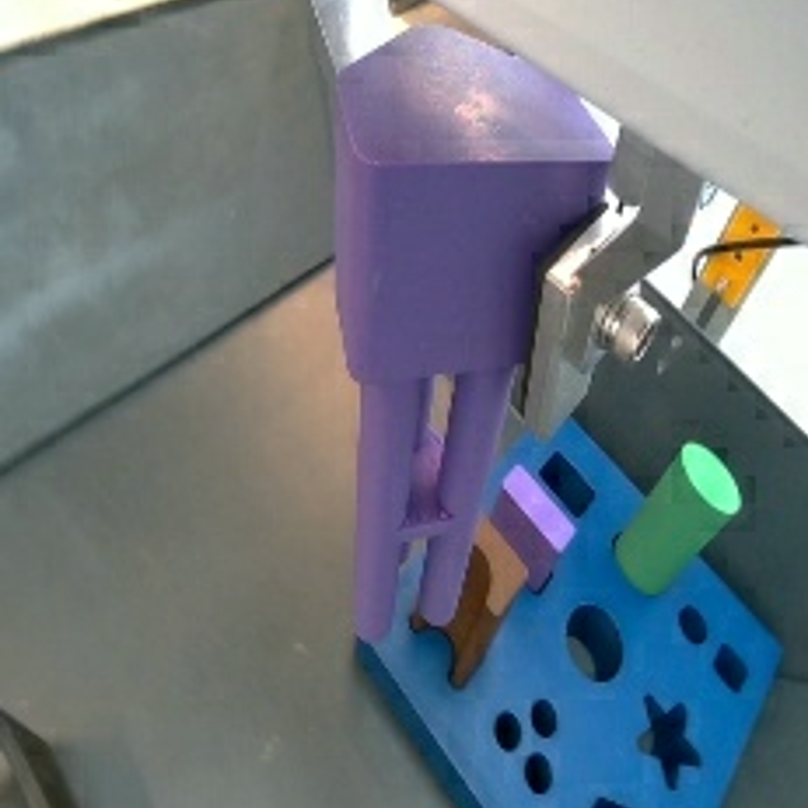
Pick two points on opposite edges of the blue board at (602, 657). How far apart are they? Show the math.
True size ≈ 23.9 cm
Opposite edges: (451, 796), (704, 564)
Size in pixels = √((704 − 451)² + (796 − 564)²) = 343 px
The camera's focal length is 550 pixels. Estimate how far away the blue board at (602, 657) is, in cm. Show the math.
Depth = focal length × true size / size in pixels = 550 × 23.9 / 343 = 38.3 cm
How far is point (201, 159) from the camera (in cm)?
50.2
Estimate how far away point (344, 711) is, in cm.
39.1
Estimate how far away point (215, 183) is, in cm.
51.0
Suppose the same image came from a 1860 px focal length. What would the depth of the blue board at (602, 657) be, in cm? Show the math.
Depth = focal length × true size / size in pixels = 1860 × 23.9 / 343 = 129.6 cm
